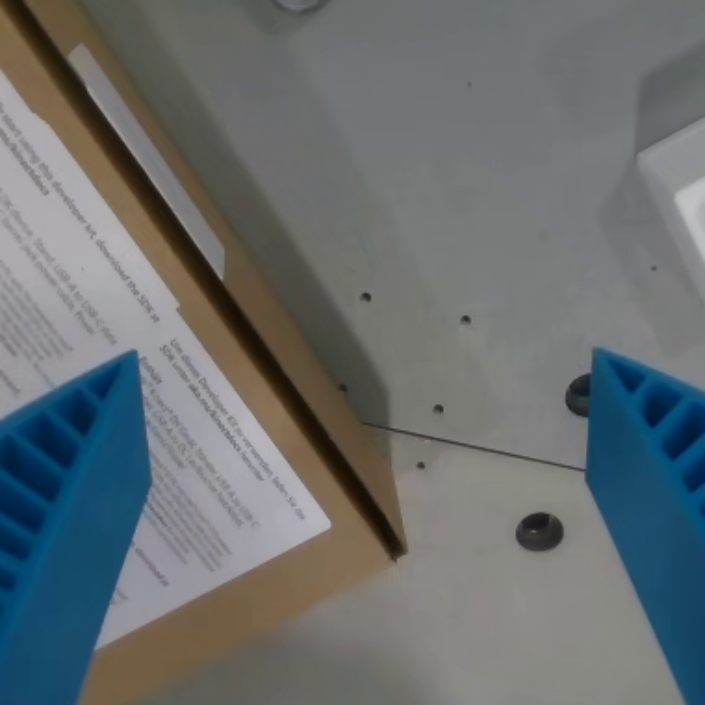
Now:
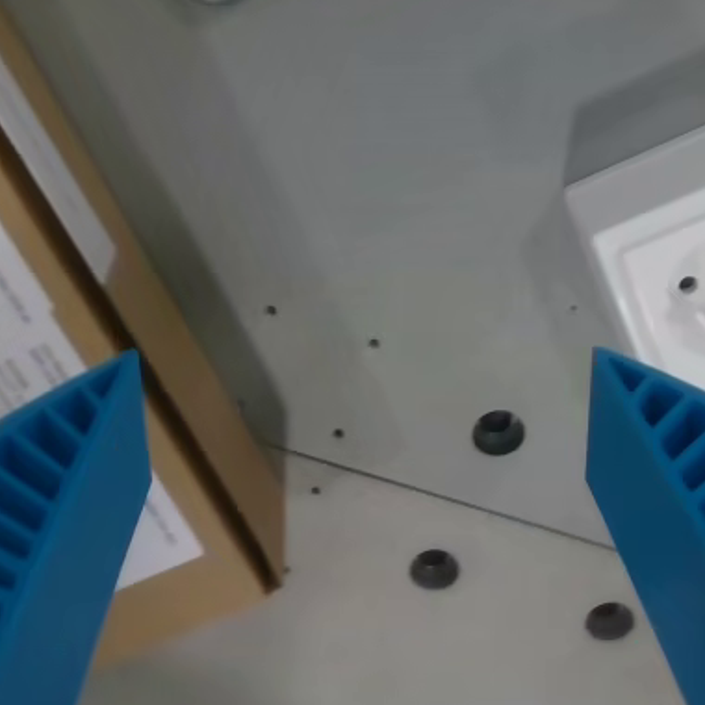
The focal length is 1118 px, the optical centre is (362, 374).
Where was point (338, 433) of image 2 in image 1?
[438, 408]
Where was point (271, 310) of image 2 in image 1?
[366, 297]
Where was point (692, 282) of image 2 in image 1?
out of view
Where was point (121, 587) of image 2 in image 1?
[255, 564]
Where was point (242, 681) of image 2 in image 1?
[361, 656]
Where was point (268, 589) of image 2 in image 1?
[394, 557]
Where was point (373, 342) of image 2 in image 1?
[465, 318]
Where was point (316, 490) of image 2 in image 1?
[421, 465]
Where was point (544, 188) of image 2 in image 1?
[618, 156]
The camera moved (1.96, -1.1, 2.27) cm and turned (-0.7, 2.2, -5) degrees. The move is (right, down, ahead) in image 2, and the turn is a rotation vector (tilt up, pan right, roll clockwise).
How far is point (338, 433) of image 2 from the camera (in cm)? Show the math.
Match in image 1: (438, 408)
Lens distortion: small
Corrected for the turn = (438, 408) rotated by (0.7, -2.2, 5) degrees = (392, 399)
Shift in x = 392 - 338 = 54 px
Pixels from centre = 392 - 362 = 30 px
Depth = (focal length × move right - pixels from centre × move ahead) / shift = (1118 × 1.96 - 30 × 2.27) / 54 = (2191.28 - 68.1) / 54 = 2123.18 / 54 = 39.3 cm
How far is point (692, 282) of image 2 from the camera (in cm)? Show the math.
Match in image 1: out of view, so can't triangulate
Depth by eye ≈ 32.7 cm
